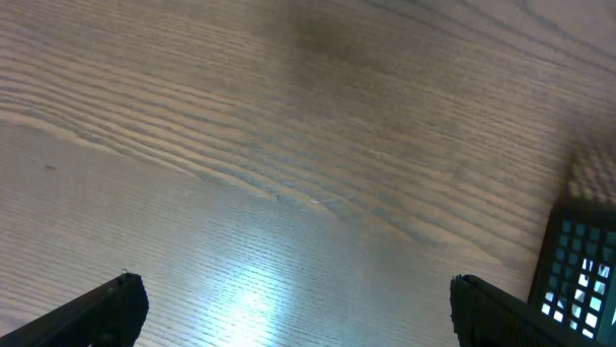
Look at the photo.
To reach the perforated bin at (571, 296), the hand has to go right.
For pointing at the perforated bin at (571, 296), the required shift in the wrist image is down.
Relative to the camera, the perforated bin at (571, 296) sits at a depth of 27 centimetres.
